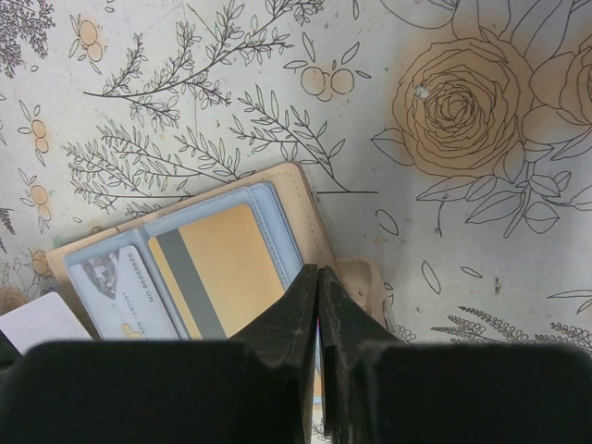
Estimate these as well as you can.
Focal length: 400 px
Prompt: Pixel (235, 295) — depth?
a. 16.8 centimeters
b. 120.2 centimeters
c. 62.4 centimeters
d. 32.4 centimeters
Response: a

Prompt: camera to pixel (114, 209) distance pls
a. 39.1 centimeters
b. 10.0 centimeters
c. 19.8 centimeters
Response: c

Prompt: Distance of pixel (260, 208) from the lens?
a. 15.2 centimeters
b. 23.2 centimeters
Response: a

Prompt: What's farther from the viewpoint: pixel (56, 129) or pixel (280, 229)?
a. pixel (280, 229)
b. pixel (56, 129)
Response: b

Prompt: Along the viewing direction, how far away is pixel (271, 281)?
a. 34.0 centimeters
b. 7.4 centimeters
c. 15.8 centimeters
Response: c

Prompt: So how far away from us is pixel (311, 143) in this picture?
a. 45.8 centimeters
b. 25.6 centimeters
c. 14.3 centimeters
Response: c

